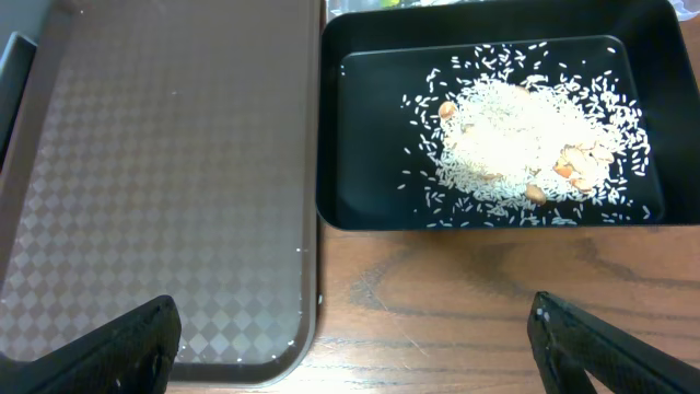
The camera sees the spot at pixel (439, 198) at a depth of 11.3 in.
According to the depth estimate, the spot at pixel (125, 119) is 13.6 in from the camera.
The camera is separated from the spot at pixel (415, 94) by 12.4 in.
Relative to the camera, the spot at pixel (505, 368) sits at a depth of 9.9 in.
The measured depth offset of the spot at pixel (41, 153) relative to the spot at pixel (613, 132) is 2.5 in.
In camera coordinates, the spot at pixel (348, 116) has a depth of 12.5 in.
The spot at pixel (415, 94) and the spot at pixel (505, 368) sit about 9.0 in from each other.
